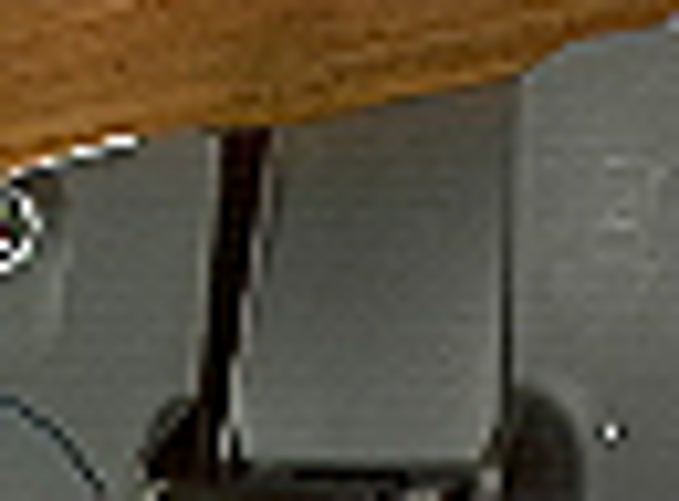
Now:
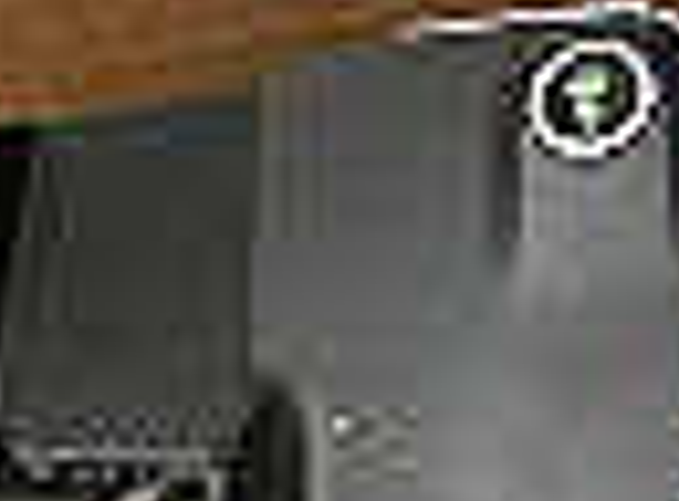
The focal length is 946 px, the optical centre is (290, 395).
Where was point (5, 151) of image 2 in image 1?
[240, 156]
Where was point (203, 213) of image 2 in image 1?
[449, 213]
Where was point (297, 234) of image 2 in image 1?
[564, 233]
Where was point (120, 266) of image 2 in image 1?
[360, 268]
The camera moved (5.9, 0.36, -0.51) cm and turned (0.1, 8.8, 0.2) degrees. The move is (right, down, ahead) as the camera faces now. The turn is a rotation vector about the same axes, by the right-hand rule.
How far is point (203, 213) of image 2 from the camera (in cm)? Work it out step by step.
Match in image 1: (449, 213)
Lens distortion: small
With the camera's turn undone = (449, 213) rotated by (-0.1, -8.8, -0.2) degrees = (302, 217)
Shift in x = 302 - 203 = 99 px
Pixels from centre = 302 - 290 = 12 px
Depth = (focal length * move right - pixels from centre * move ahead) / shift = (946 * 5.9 - 12 * (-0.51)) / 99 = (5581.4 - (-6.12)) / 99 = 5587.52 / 99 = 56.4 cm
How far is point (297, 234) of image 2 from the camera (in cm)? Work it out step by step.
Match in image 1: (564, 233)
Lens distortion: small
With the camera's turn undone = (564, 233) rotated by (-0.1, -8.8, -0.2) degrees = (411, 239)
Shift in x = 411 - 297 = 114 px
Pixels from centre = 411 - 290 = 121 px
Depth = (focal length * move right - pixels from centre * move ahead) / shift = (946 * 5.9 - 121 * (-0.51)) / 114 = (5581.4 - (-61.71)) / 114 = 5643.11 / 114 = 49.5 cm
